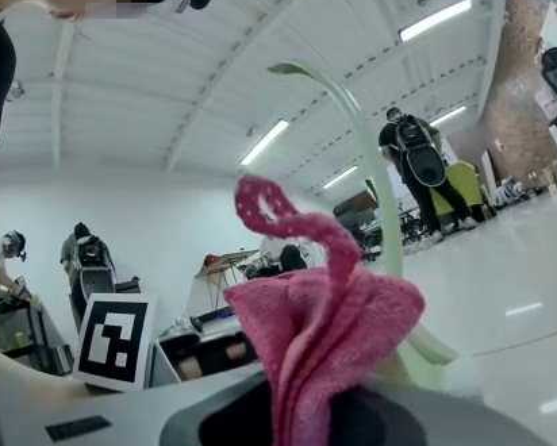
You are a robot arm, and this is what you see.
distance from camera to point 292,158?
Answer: roughly 506 cm
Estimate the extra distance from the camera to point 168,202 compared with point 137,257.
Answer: roughly 77 cm
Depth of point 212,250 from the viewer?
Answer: roughly 350 cm
